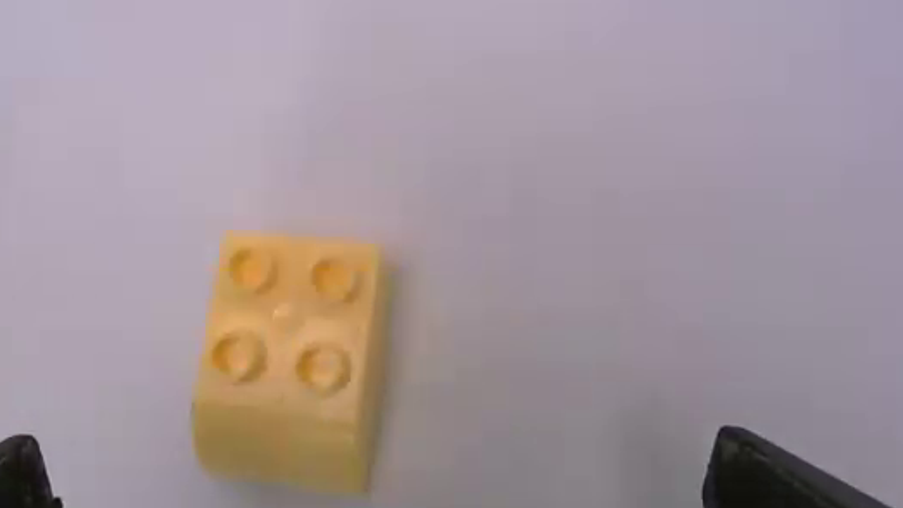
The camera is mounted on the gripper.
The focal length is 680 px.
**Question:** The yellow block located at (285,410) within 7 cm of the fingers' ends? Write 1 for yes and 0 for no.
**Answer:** 1

